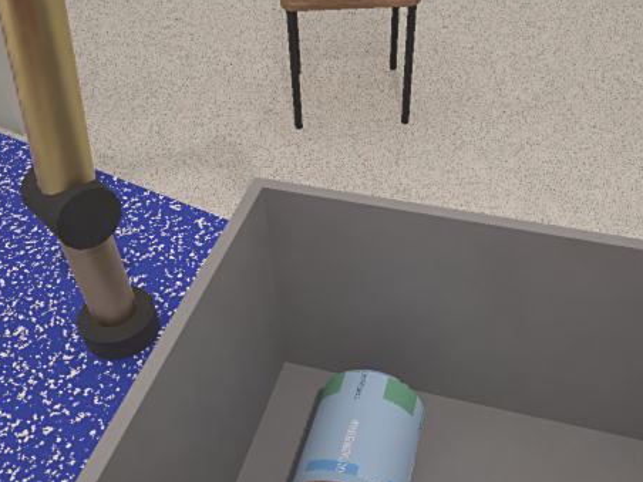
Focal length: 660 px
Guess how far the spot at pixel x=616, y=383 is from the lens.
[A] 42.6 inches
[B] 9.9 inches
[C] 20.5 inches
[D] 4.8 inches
C
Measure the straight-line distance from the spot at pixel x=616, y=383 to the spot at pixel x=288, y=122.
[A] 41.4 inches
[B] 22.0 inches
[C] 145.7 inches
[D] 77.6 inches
D
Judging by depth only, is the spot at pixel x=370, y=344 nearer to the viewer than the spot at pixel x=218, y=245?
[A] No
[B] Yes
A
